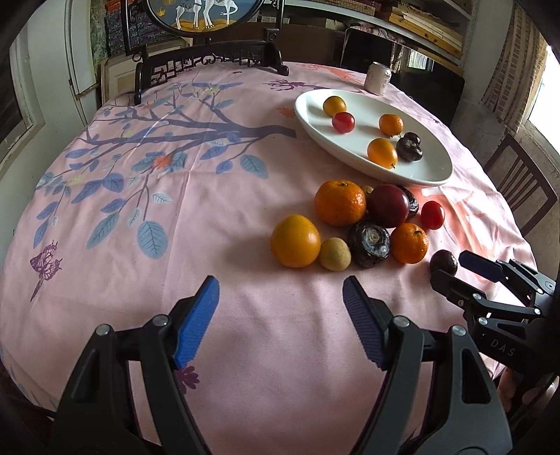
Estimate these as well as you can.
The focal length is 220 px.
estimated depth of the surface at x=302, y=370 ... 4.5 inches
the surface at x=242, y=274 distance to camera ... 6.1 inches
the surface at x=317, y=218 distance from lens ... 7.5 inches
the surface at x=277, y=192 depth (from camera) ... 8.1 inches
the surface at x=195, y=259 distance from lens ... 6.2 inches
